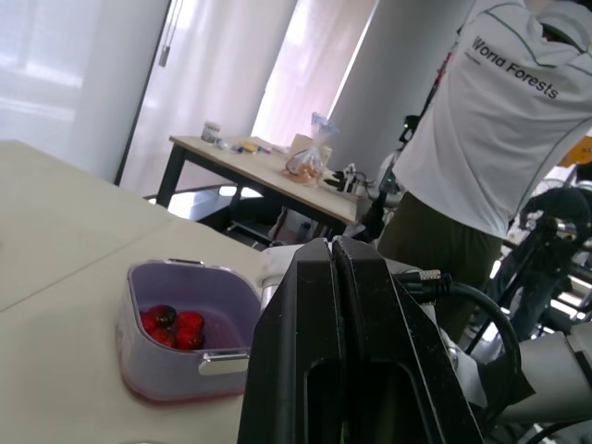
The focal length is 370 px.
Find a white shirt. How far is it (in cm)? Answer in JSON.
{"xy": [499, 112], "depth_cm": 90.3}
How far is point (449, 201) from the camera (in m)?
0.93
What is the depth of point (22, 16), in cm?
79.7
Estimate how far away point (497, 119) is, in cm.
90.6
